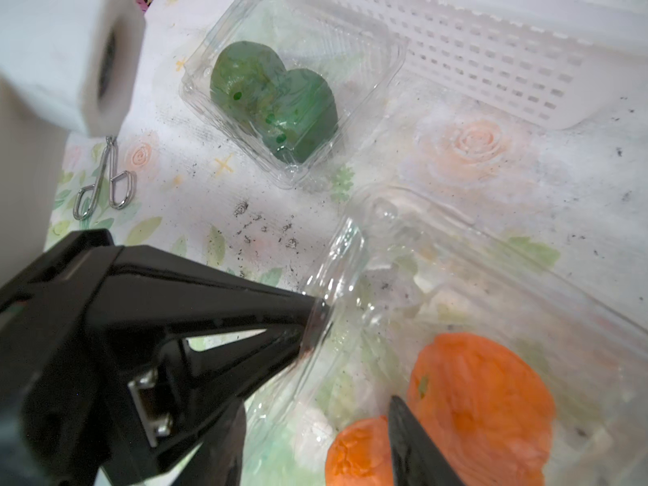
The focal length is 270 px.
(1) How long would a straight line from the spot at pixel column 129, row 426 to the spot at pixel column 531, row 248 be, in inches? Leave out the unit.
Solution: 9.3
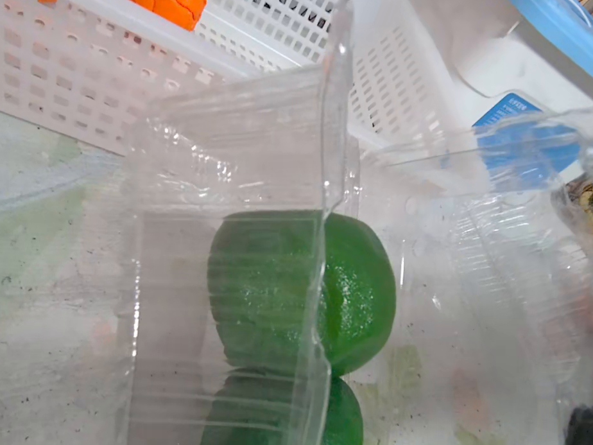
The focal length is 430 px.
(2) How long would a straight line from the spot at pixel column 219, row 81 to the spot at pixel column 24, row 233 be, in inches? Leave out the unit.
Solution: 4.4
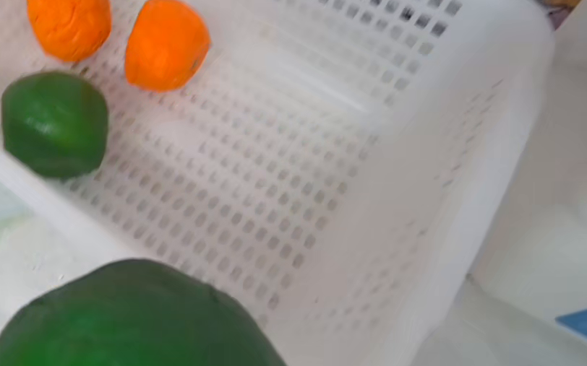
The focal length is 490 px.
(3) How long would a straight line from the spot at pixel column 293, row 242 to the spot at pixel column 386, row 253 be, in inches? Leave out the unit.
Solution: 3.1
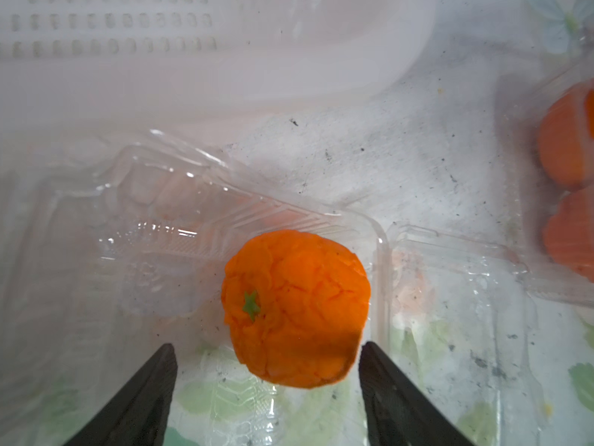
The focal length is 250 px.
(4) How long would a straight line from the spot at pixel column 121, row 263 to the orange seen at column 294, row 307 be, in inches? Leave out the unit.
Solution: 3.8
